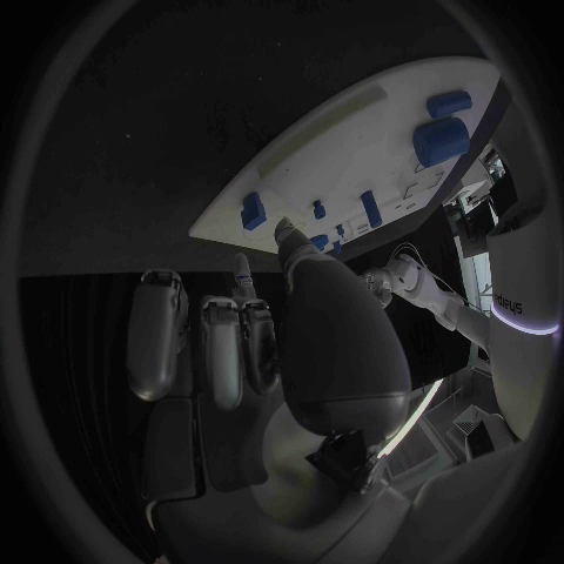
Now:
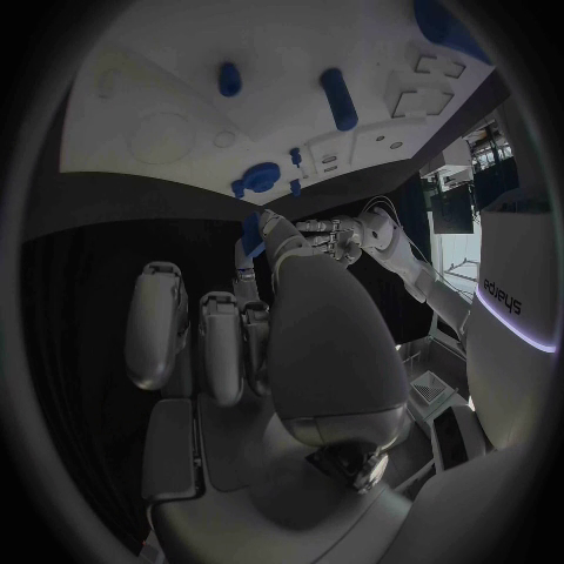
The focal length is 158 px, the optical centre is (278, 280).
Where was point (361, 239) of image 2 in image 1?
[390, 285]
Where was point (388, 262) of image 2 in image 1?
[417, 300]
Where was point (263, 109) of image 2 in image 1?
[327, 214]
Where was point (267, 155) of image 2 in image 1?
[321, 231]
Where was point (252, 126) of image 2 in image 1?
[319, 221]
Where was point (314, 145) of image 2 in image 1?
[352, 221]
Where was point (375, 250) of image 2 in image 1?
[404, 292]
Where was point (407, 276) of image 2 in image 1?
[435, 309]
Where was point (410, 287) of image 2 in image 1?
[440, 318]
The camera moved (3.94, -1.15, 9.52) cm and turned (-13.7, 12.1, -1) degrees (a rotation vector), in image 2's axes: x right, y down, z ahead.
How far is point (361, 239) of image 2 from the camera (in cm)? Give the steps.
Same point in image 1: (390, 285)
Lens distortion: too large to triangulate
Depth ≈ 38.6 cm
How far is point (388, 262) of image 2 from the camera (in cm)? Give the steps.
Same point in image 1: (417, 300)
Lens distortion: too large to triangulate
Depth ≈ 40.5 cm
